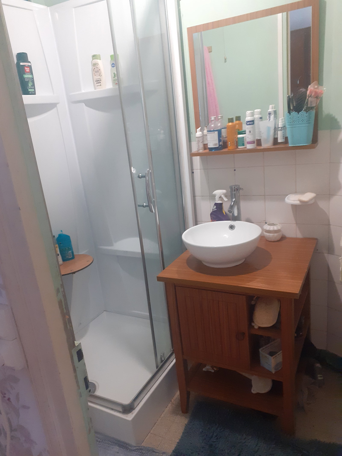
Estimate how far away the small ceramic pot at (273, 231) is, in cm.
183.5
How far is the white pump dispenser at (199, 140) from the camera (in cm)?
183.1
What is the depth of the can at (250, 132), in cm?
167.8
